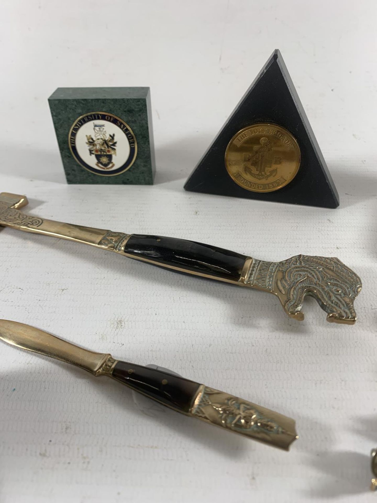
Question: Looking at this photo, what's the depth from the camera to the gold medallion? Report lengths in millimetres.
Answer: Somewhere near 391 mm.

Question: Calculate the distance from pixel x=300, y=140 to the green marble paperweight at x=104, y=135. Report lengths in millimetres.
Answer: Roughly 132 mm.

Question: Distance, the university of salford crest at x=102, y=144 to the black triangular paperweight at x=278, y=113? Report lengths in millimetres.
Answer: 122 mm

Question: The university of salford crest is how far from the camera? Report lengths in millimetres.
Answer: I'd estimate 415 mm.

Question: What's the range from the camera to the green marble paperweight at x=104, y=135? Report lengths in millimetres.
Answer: 410 mm or so.

